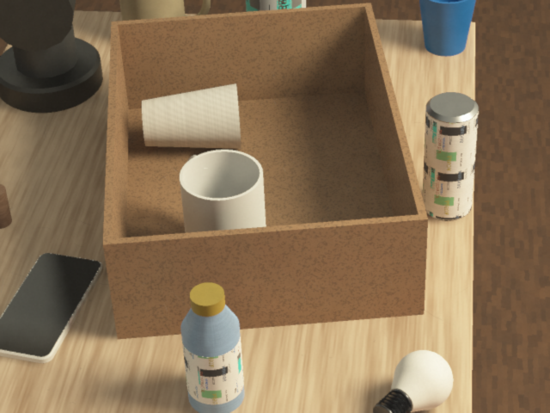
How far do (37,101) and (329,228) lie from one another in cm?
51.4

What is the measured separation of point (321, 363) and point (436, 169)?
0.251 meters

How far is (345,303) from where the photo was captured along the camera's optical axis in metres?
1.296

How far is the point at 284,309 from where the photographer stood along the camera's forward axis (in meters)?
1.295

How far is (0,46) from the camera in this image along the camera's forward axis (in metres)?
2.944

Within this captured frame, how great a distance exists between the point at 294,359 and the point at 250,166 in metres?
0.206

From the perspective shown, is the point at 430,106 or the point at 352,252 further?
the point at 430,106

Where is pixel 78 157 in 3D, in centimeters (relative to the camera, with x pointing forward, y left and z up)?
(154.0, 22.5, 5.6)

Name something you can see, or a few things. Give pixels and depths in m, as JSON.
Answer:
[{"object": "phone", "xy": [46, 306], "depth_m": 1.332}, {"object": "can", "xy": [449, 155], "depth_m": 1.367}]

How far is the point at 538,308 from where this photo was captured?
2224 millimetres

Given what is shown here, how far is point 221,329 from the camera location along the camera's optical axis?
1.165 metres

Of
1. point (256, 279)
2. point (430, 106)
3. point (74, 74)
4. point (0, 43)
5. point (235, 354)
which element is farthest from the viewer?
point (0, 43)

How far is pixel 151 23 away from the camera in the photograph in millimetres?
1538

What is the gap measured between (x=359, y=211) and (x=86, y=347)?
335 millimetres

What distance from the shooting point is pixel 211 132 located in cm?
149.4

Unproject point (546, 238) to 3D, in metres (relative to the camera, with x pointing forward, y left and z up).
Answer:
(2.363, -0.477, -0.057)

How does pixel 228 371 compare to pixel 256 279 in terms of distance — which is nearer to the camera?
pixel 228 371

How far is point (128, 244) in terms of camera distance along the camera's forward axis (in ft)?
4.038
